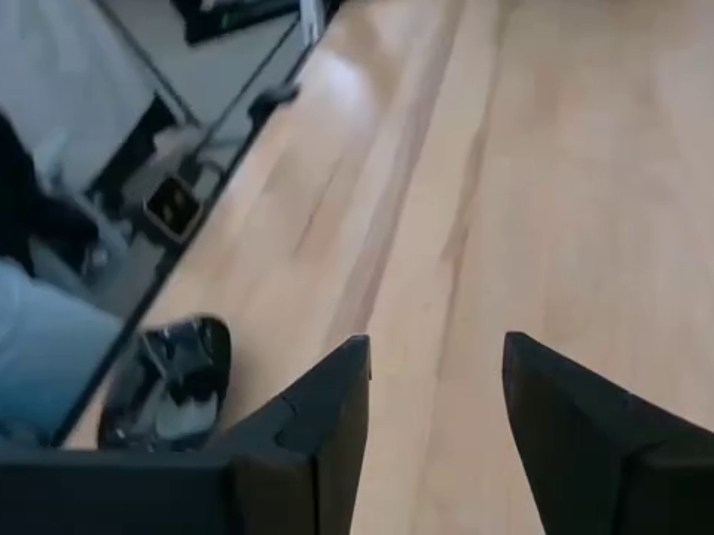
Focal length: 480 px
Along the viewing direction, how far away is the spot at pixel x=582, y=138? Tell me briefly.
30.0 centimetres.
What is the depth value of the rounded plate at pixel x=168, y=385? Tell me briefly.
Looks like 25.7 centimetres.
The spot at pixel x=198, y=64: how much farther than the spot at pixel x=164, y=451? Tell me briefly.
Around 273.3 centimetres deeper.
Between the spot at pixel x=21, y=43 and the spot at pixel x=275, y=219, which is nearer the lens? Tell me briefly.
Looks like the spot at pixel x=275, y=219.
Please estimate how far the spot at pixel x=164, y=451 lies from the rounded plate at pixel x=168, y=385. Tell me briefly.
Close to 3.4 centimetres.
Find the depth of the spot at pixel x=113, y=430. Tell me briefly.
Approximately 25.6 centimetres.
